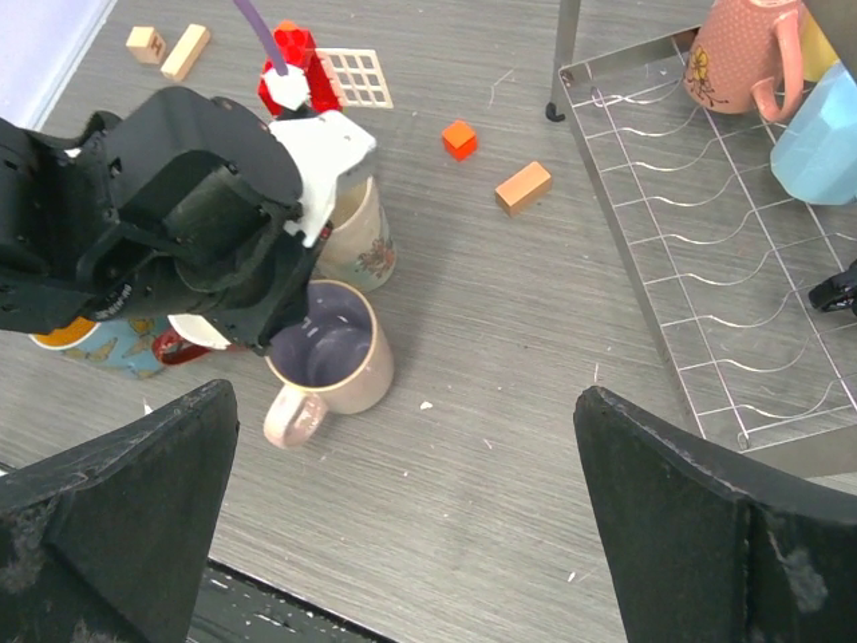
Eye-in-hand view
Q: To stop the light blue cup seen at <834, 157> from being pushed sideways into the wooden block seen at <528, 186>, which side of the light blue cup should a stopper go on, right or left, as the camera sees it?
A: left
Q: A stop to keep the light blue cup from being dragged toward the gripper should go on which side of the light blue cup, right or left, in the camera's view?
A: left
